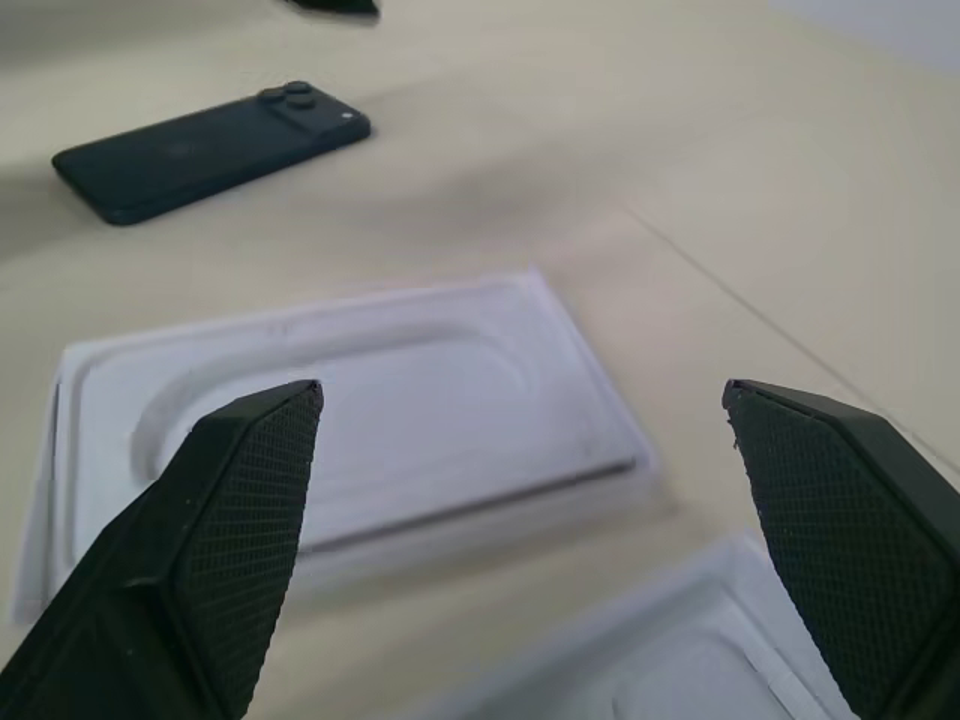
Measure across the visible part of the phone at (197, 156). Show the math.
Real size ≈ 15.4 cm
Edge pixels: (79, 193), (353, 109)
Size in pixels = √((353 − 79)² + (193 − 109)²) = 287 px
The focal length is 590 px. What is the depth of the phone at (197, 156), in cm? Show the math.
Depth = focal length × real size ÷ size in pixels = 590 × 15.4 ÷ 287 = 31.7 cm
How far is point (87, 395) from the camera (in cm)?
19.4
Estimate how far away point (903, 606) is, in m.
0.06
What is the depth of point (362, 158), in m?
0.34
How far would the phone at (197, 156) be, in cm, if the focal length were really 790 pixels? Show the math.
Depth = focal length × real size ÷ size in pixels = 790 × 15.4 ÷ 287 = 42.4 cm
